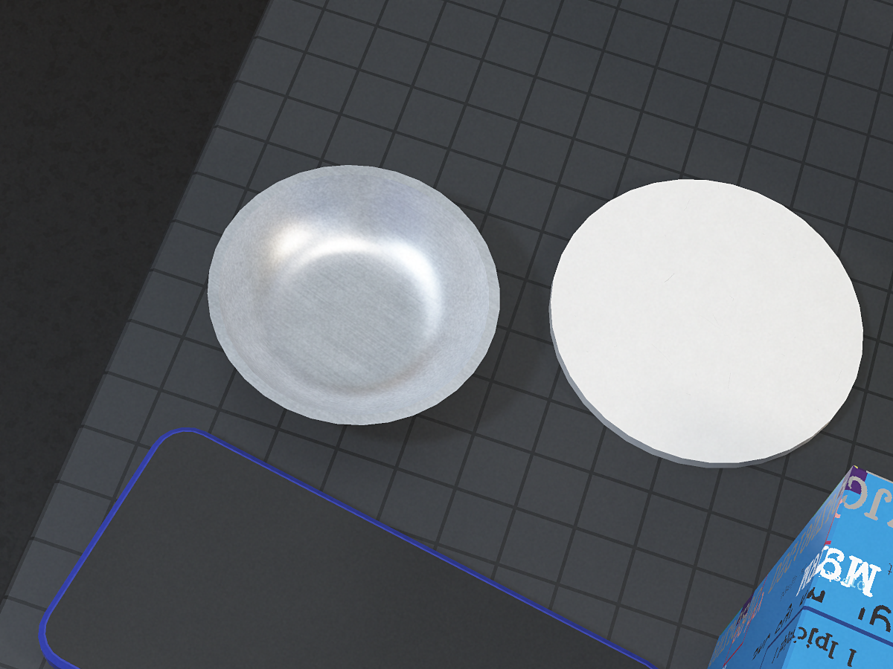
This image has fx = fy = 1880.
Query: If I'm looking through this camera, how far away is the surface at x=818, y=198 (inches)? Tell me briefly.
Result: Looks like 22.5in.
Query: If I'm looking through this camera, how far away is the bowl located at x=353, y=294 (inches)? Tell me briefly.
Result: Looks like 21.1in.
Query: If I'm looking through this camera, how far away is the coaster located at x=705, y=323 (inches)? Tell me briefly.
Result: Looks like 21.4in.
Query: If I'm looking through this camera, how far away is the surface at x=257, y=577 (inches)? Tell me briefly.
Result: Looks like 19.4in.
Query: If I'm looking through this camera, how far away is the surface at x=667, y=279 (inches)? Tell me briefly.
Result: Looks like 21.6in.
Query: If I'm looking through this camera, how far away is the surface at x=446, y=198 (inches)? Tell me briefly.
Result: Looks like 21.0in.
